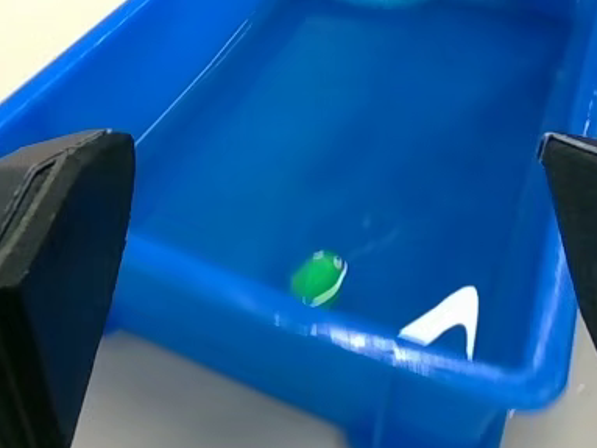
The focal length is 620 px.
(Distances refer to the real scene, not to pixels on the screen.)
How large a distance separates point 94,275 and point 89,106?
18.8cm

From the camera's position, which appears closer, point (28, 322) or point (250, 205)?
point (28, 322)

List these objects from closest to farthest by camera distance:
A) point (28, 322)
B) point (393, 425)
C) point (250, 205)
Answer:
1. point (28, 322)
2. point (393, 425)
3. point (250, 205)

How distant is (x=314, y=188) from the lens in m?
0.269

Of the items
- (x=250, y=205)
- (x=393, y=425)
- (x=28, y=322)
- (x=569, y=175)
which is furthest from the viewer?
(x=250, y=205)

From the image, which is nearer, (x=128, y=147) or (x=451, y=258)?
(x=128, y=147)

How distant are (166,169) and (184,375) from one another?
98mm

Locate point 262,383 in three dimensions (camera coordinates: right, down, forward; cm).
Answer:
(-1.2, 5.4, 21.5)

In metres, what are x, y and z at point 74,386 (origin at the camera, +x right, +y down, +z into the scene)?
(-0.026, 0.019, 0.072)

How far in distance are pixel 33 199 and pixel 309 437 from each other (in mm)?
169

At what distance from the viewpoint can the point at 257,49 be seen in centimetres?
32.4

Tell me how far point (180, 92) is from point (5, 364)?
0.845ft

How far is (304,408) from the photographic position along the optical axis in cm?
21.6

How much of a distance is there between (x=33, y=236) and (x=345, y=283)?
0.183m

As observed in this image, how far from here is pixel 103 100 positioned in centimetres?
25.4

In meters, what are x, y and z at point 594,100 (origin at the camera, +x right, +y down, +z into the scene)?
(0.106, -0.044, 0.214)

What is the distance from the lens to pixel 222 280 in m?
0.172

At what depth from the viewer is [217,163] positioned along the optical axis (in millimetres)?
279

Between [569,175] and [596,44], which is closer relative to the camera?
[569,175]

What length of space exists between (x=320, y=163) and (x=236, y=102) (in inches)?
2.28

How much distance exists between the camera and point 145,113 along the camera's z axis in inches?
11.22

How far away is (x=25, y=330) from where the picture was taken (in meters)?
0.060

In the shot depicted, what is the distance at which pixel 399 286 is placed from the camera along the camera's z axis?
23.6 cm
